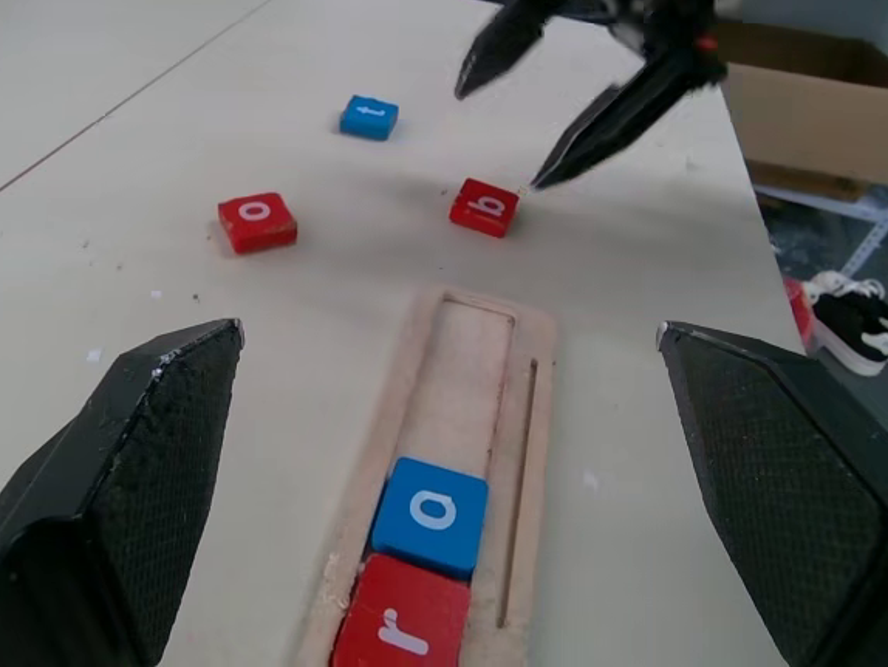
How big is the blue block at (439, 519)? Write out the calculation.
Real size ≈ 3.0 cm
Endpoints: (382, 503), (480, 531)
Size in pixels = √((480 - 382)² + (531 - 503)²) = 102 px
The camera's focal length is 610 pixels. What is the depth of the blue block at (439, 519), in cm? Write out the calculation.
Depth = focal length × real size / size in pixels = 610 × 3.0 / 102 = 17.9 cm
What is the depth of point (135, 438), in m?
0.066
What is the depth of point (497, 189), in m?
0.320
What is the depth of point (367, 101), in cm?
36.8
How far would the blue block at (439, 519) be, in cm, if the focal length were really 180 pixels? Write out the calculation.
Depth = focal length × real size / size in pixels = 180 × 3.0 / 102 = 5.3 cm
